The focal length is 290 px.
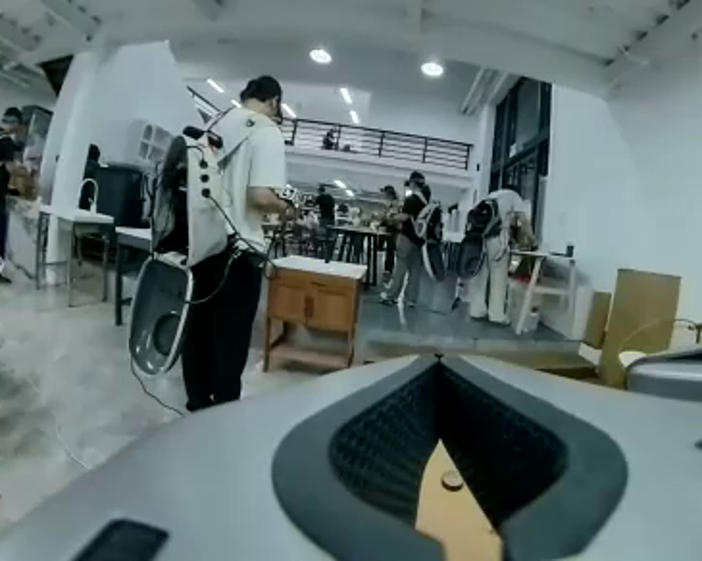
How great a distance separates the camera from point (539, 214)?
3679mm

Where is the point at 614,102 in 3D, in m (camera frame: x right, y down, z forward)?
(2.291, -1.533, 1.558)

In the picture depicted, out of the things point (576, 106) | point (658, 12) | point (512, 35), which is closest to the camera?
point (658, 12)

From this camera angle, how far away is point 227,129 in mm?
1051

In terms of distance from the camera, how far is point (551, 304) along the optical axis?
97.02 inches

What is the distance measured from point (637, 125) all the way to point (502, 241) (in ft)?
5.294

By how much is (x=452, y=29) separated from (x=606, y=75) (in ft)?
5.057

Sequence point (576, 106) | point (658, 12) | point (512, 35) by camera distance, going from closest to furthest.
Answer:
1. point (658, 12)
2. point (512, 35)
3. point (576, 106)

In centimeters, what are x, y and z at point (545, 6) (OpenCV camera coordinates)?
(127.9, -194.9, 116.8)

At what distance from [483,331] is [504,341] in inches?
10.08

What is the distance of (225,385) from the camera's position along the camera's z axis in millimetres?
1274

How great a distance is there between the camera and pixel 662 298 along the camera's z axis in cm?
124.0

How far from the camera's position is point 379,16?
5.759 feet

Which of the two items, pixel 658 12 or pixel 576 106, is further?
pixel 576 106

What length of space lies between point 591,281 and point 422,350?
65.92 inches

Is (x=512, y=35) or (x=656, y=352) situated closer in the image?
(x=656, y=352)

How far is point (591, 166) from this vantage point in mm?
2021

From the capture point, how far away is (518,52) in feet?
5.409

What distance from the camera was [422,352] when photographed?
2.194m

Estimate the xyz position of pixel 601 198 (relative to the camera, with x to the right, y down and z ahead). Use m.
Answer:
(2.221, -0.659, 1.908)

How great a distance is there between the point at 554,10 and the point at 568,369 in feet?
9.099

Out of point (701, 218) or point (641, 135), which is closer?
point (701, 218)

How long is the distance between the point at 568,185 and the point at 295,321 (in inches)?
118.92
